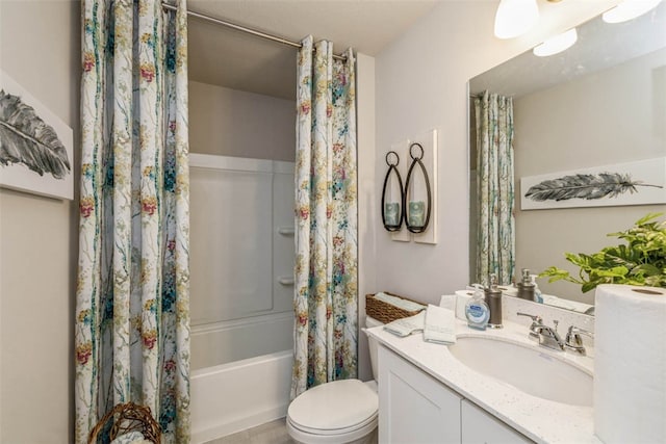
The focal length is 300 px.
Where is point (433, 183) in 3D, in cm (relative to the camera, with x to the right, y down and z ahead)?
(55, -21, 162)

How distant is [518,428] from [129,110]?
1.89 m

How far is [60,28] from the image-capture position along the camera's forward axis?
4.21 feet

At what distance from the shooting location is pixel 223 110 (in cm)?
274

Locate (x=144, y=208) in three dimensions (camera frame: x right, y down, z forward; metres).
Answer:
(-0.93, -0.07, 1.46)

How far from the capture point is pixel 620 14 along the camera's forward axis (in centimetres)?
95

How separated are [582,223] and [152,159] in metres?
1.84

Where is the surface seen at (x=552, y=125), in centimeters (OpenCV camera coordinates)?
(82, -36, 111)

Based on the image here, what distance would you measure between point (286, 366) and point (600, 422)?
1639 millimetres

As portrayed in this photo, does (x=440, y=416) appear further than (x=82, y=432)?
No

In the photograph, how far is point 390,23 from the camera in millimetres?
1761

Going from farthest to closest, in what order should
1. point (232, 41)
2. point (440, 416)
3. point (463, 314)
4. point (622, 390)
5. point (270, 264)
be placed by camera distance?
point (270, 264) > point (232, 41) > point (463, 314) > point (440, 416) > point (622, 390)

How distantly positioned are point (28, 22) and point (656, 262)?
201 centimetres

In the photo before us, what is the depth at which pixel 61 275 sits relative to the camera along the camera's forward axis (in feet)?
4.14

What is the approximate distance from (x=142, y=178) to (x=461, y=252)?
63.8 inches

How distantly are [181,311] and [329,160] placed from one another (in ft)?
3.97

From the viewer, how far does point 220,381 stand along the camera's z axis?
1.71 metres

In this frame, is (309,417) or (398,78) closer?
(309,417)

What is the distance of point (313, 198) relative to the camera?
1.91 m

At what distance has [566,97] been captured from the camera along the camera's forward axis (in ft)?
3.52

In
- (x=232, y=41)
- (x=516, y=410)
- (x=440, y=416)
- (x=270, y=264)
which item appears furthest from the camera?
(x=270, y=264)

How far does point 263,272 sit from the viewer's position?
2688 millimetres
